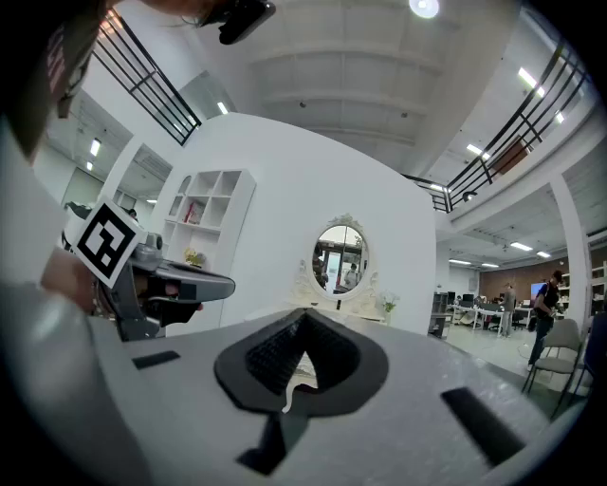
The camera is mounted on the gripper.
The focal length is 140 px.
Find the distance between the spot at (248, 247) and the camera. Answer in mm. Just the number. 1275
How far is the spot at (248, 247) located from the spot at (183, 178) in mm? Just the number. 1249
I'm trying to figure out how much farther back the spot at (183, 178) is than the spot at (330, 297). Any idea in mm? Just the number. 305
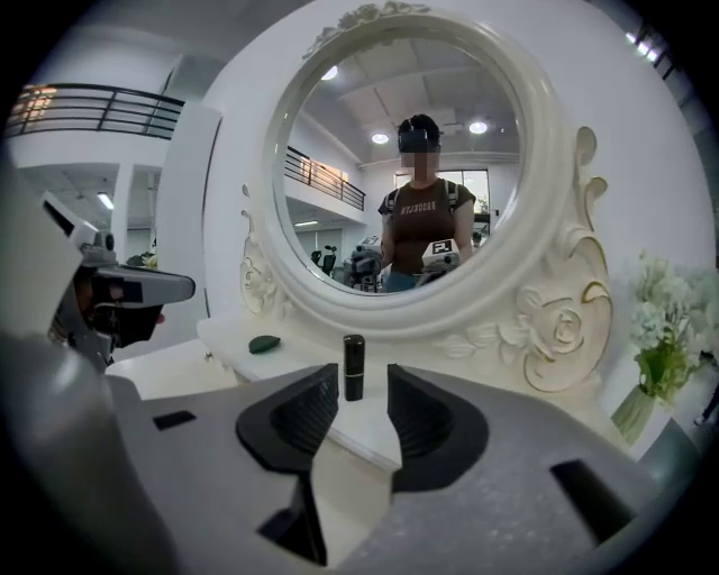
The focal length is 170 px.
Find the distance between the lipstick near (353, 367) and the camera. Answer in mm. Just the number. 158
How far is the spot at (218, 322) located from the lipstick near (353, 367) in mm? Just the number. 361
